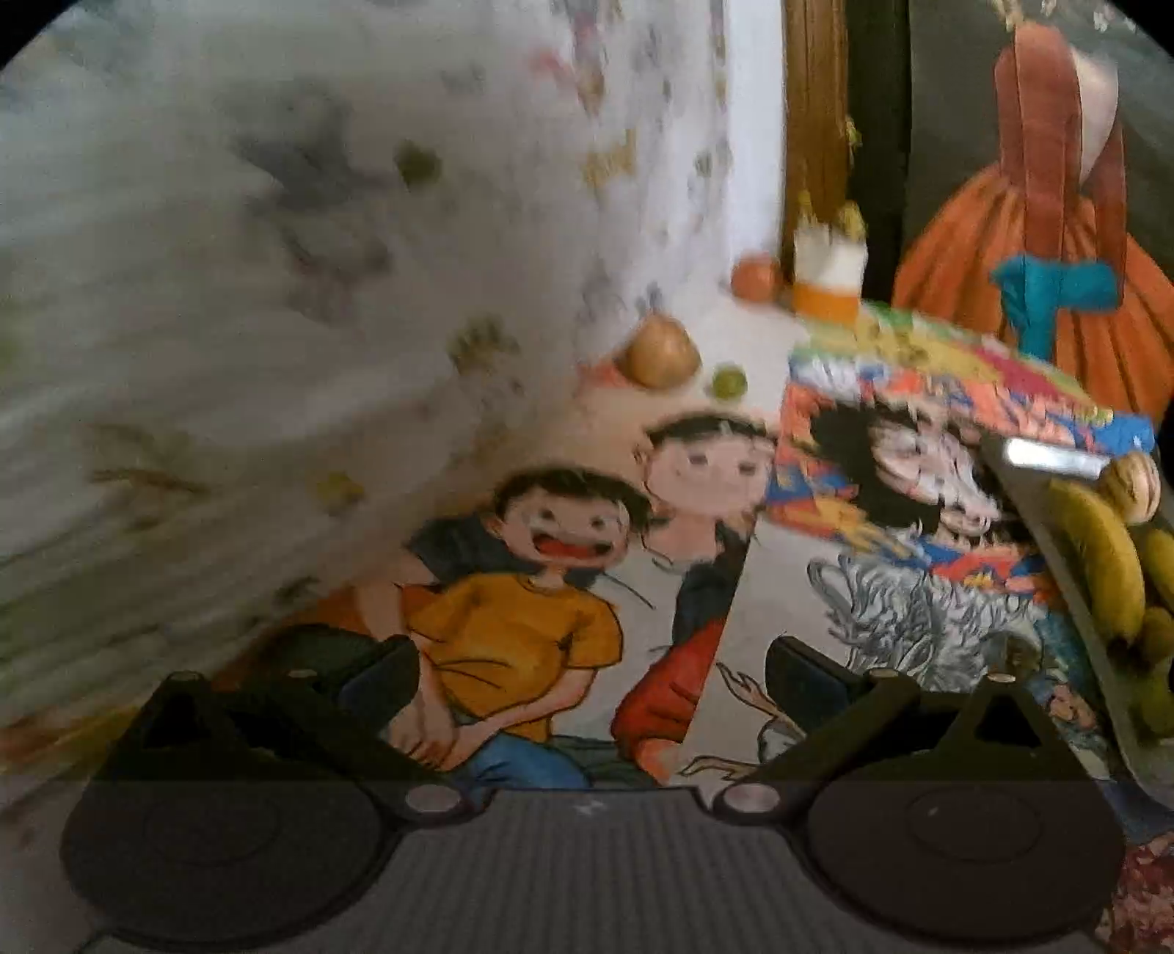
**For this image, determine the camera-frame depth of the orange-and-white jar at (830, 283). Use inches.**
The depth is 20.0 inches.

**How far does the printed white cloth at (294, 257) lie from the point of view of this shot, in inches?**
Somewhere near 4.7 inches.

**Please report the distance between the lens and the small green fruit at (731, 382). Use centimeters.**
Looks like 36.0 centimeters.

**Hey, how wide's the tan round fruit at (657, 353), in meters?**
Around 0.049 meters, I'd say.

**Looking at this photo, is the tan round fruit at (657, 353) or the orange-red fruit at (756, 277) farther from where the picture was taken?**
I think the orange-red fruit.

